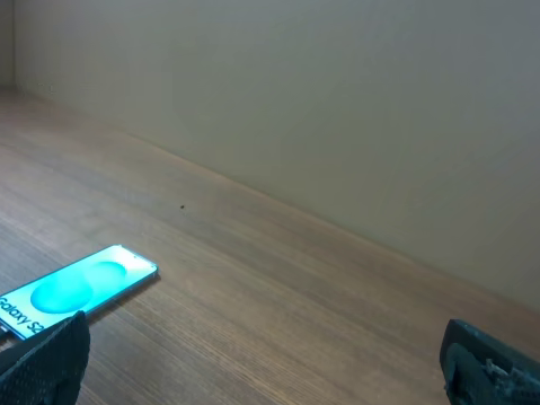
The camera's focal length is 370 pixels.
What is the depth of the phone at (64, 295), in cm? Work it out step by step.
Physical span ≈ 14.2 cm
Opposite edges: (2, 323), (145, 259)
Span in pixels = √((145 - 2)² + (323 - 259)²) = 157 px
Distance = focal length · physical span / span in pixels = 370 · 14.2 / 157 = 33.5 cm
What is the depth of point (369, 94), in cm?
56.6
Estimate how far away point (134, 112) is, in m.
0.783
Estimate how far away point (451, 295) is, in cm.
52.6
